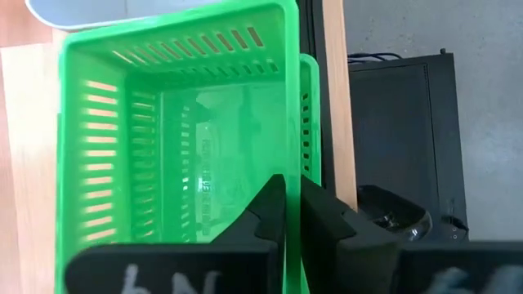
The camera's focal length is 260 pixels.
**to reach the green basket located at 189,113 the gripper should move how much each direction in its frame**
Left 0.056 m; up 0.016 m; forward 0.071 m.

